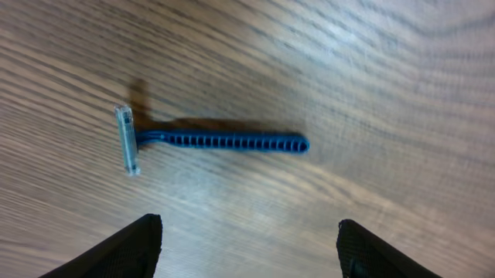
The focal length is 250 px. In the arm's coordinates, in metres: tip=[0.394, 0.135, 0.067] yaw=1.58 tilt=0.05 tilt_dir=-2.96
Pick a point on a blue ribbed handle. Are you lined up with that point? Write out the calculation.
Blue ribbed handle: pixel (237, 141)
Spot straight below the gripper: (248, 148)
Gap right in the image ~ -0.007 m
Gap up in the image ~ 0.005 m
Image right, in the arm's axes = (cos(yaw), sin(yaw)) = (cos(1.58), sin(1.58)) = (-0.009, 1.000)
Image up, in the arm's axes = (-sin(yaw), cos(yaw)) = (-1.000, -0.009)
Move = gap right * image right + gap up * image up = -0.007 * (-0.009, 1.000) + 0.005 * (-1.000, -0.009) = (-0.005, -0.007) m
Target = tip + move = (0.394, 0.135) + (-0.005, -0.007) = (0.389, 0.128) m
Length of the move = sqrt((-0.005)**2 + (-0.007)**2) = 0.009 m
Lined up (within 0.02 m)? 0.009 < 0.02, so yes
